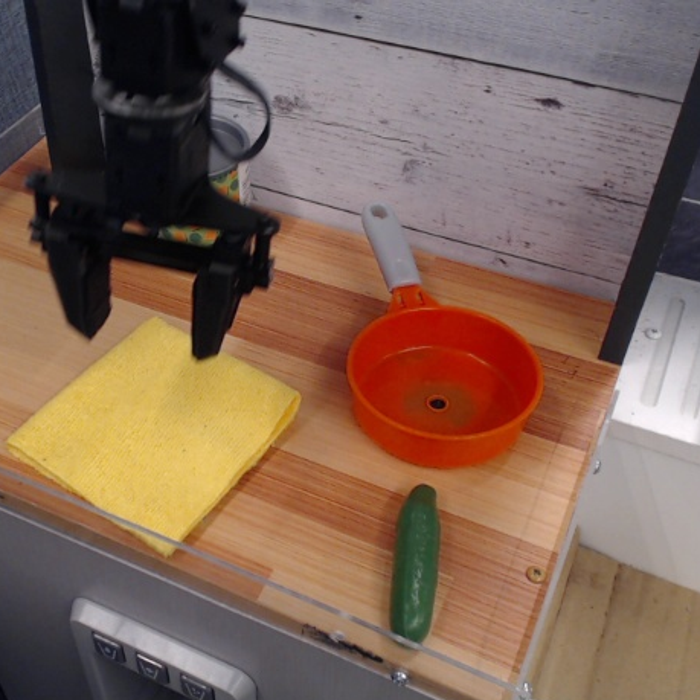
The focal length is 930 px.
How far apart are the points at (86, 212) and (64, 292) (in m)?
0.033
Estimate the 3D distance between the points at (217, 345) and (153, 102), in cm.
10.3
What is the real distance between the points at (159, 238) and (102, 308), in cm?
5.3
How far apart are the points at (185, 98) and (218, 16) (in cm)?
3.0
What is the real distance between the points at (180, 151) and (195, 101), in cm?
2.0
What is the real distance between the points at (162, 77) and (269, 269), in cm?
8.5
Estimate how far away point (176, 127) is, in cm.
32.8
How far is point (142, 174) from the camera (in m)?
0.341
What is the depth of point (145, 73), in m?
0.317
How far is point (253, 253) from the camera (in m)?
0.360
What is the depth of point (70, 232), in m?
0.366
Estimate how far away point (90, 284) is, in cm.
38.7
